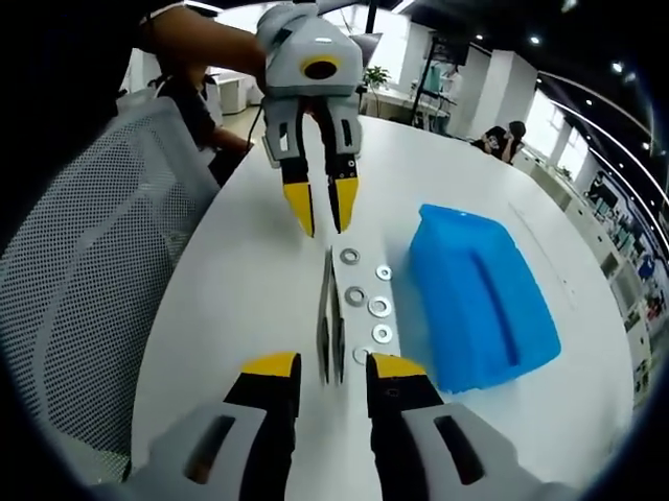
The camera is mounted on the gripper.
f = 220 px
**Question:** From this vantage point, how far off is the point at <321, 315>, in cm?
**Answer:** roughly 16.5 centimeters

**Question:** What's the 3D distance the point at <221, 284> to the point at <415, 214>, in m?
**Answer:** roughly 0.243 meters

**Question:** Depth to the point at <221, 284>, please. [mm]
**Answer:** roughly 168 millimeters

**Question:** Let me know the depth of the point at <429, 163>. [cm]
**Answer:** roughly 43.1 centimeters

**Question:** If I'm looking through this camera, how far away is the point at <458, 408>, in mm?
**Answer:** roughly 54 millimeters

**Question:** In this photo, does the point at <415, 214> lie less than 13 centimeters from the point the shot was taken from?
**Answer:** no

